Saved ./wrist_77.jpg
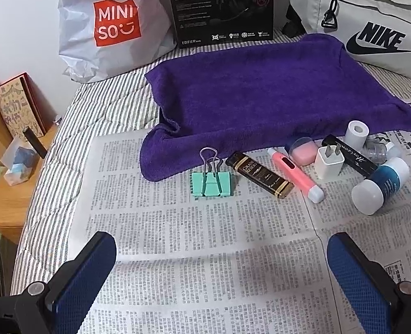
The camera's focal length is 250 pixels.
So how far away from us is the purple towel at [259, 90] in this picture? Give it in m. 0.375 metres
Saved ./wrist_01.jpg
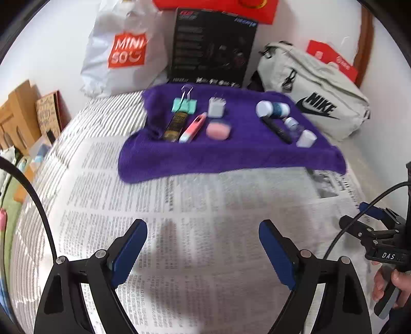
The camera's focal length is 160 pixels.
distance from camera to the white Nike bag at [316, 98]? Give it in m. 0.297 metres
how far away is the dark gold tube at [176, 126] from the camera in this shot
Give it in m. 0.226 metres
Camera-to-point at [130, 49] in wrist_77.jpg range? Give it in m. 0.427 metres
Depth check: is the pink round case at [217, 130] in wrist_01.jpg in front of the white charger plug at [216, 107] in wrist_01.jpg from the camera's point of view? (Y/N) Y
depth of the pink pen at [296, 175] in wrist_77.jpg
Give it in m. 0.260 metres
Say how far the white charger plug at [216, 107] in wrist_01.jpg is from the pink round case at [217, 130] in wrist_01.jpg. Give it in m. 0.068 metres
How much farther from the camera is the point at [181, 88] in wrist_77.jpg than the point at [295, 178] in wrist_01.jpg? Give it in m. 0.190 metres
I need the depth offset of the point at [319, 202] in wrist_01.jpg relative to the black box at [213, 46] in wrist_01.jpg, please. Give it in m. -0.114 metres
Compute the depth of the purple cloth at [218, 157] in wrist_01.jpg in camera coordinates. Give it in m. 0.181 metres
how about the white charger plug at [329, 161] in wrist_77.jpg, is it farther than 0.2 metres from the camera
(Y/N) Y
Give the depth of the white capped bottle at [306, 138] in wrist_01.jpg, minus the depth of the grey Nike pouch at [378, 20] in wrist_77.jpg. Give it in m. -0.089 metres
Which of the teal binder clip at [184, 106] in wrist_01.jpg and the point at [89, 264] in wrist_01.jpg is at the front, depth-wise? the point at [89, 264] in wrist_01.jpg
